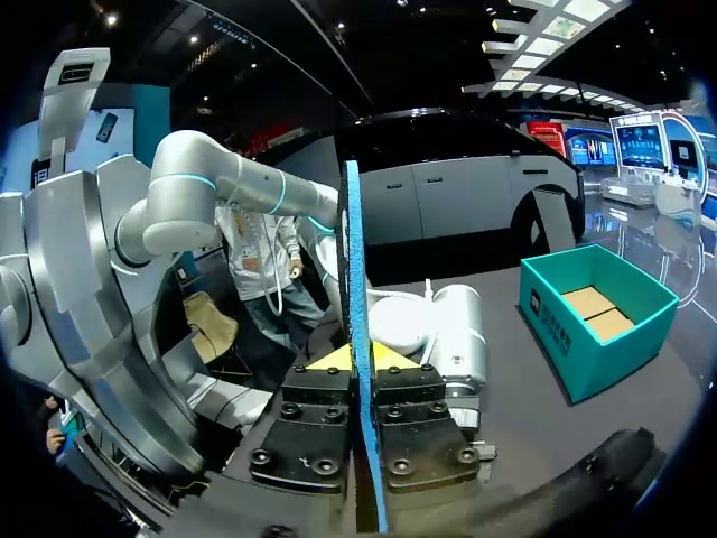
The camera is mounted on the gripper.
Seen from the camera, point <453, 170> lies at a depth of 86.0 in.
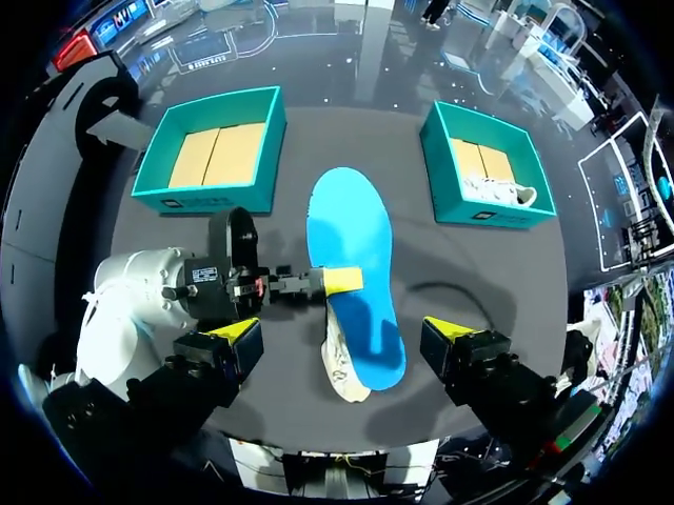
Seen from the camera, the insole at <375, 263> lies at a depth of 8.6 in.
